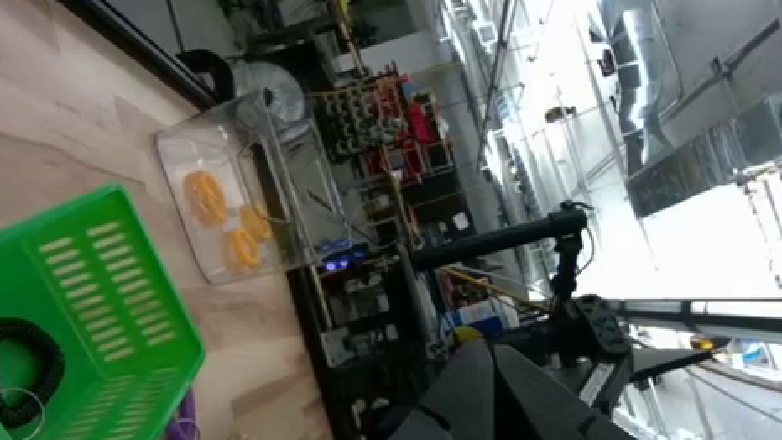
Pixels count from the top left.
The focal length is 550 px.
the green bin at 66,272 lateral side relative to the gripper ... left
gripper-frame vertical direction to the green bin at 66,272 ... down
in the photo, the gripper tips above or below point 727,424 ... above
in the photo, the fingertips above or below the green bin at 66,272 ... below
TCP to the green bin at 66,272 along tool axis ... 19cm
